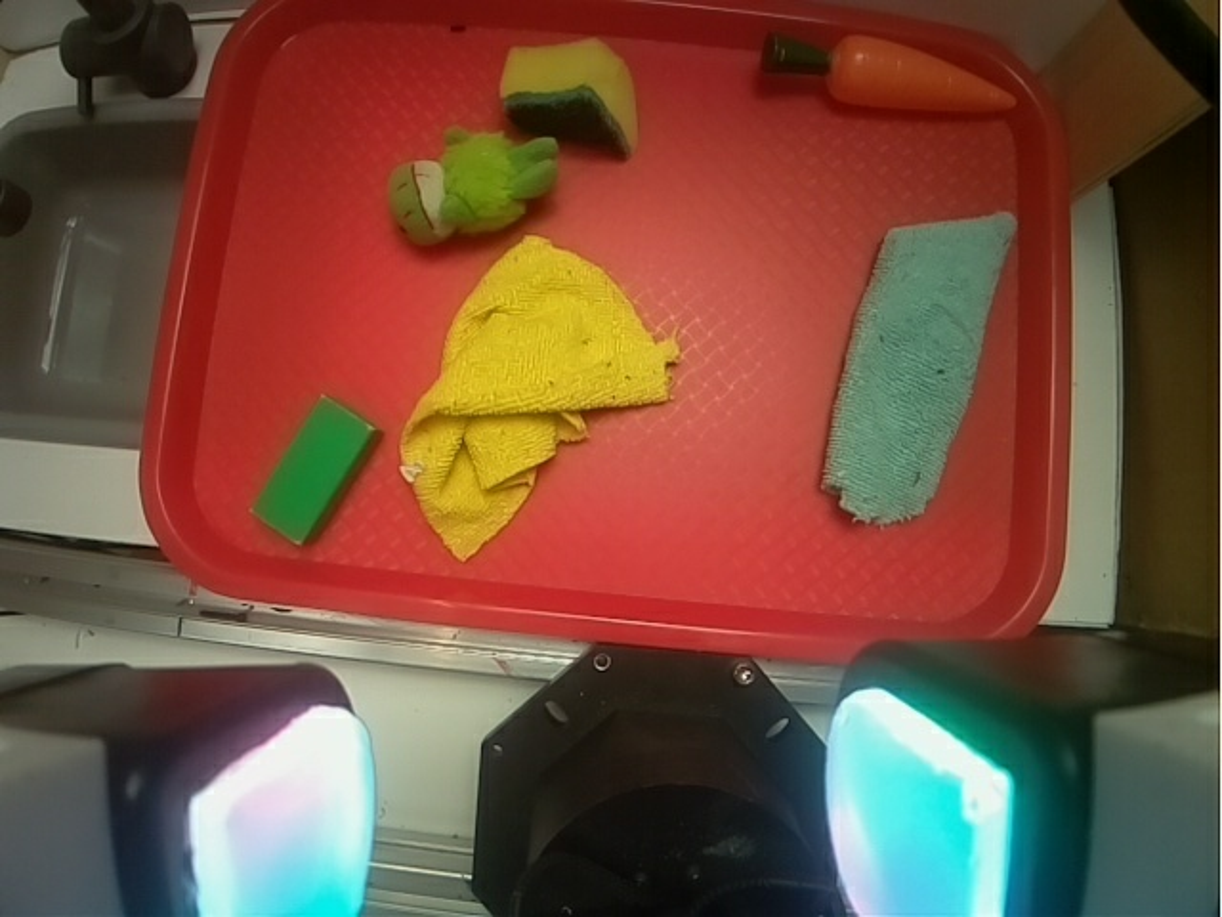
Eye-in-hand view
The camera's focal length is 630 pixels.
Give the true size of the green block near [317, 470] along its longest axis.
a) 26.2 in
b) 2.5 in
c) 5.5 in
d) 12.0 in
b)
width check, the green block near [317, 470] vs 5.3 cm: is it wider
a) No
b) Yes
a)
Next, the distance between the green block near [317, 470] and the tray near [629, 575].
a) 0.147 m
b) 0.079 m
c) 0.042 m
a)
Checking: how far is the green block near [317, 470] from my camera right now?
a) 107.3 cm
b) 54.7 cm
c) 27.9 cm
c)
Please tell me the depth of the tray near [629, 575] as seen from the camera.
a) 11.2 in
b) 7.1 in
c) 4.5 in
a)
